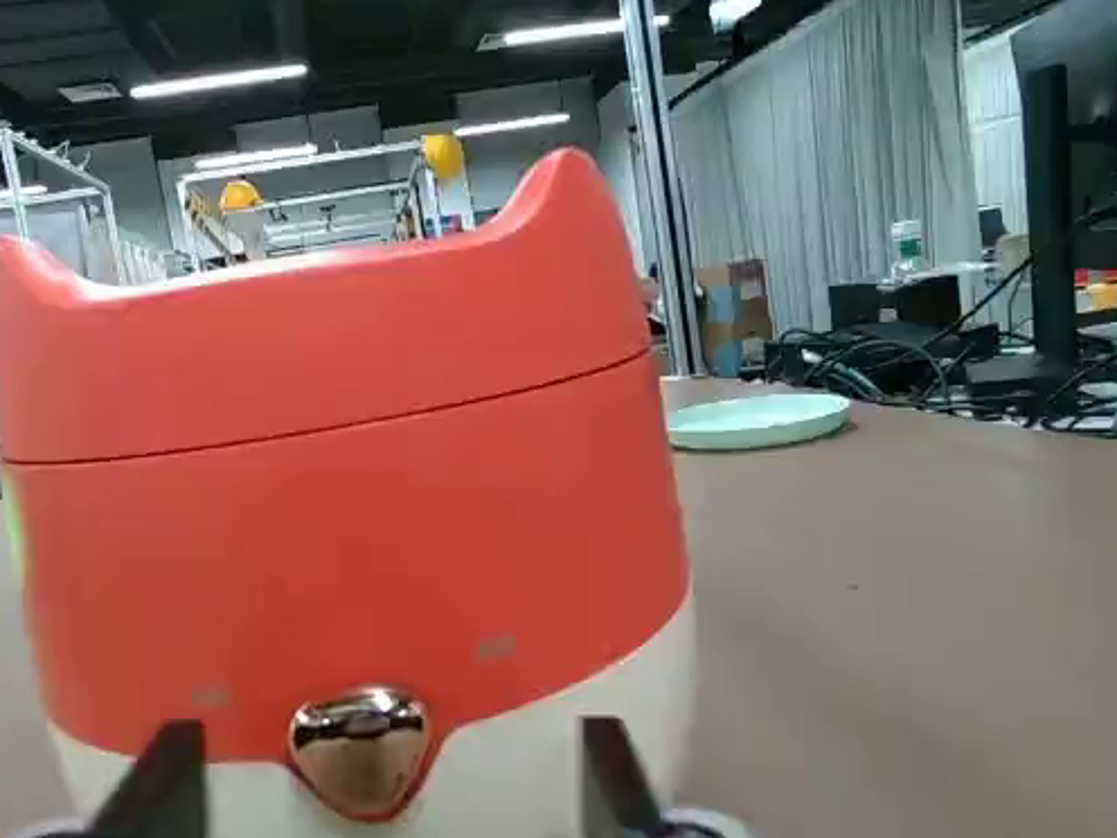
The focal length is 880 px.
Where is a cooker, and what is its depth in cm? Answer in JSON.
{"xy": [401, 836], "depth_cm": 17.3}
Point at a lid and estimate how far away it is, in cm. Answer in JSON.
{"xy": [329, 343], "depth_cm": 15.7}
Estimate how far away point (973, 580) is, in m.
0.414
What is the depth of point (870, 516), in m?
0.540
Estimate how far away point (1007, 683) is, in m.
0.316
